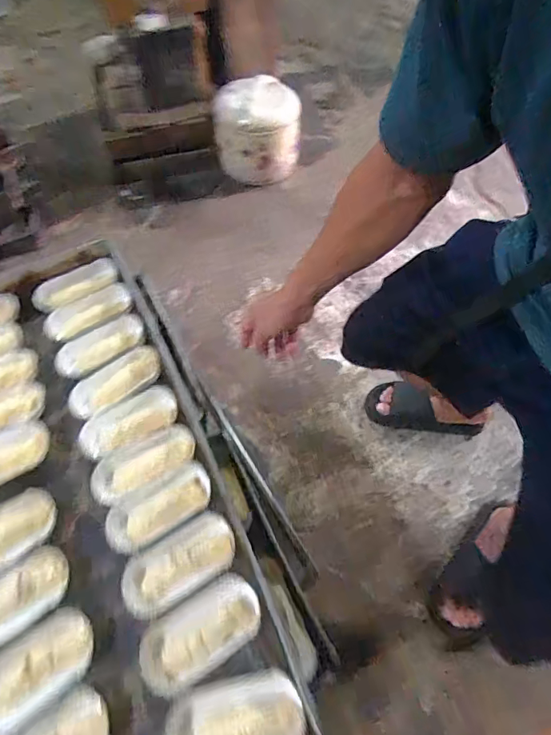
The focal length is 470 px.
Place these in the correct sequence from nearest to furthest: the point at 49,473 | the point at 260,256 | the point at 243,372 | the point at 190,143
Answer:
the point at 49,473
the point at 243,372
the point at 260,256
the point at 190,143

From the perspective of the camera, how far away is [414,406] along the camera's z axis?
1070 millimetres

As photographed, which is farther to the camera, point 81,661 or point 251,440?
point 251,440

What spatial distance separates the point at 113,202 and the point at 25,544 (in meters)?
1.117

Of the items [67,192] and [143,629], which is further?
[67,192]

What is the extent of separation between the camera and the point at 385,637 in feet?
2.891

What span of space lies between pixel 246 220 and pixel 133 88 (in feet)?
1.882

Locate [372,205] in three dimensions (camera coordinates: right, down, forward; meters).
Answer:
(0.096, -0.163, 0.445)

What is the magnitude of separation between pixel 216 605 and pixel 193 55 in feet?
5.146

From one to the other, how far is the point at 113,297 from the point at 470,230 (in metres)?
0.622

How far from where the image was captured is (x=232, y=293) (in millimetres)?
1292

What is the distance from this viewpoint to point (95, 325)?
827 millimetres

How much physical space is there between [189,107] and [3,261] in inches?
28.00

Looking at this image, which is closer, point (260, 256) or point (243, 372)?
point (243, 372)

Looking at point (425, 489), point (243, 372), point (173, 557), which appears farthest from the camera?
point (243, 372)

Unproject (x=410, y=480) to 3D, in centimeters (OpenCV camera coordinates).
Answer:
(28.8, 23.1, 102.3)

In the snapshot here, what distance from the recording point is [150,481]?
2.313 ft

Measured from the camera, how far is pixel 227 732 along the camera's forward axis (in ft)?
1.820

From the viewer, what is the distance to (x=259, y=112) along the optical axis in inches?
51.61

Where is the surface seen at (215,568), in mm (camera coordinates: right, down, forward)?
(-76, 250, 631)

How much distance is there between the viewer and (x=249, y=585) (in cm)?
62.1

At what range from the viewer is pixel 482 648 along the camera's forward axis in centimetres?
87.9

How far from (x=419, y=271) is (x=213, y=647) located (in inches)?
21.34
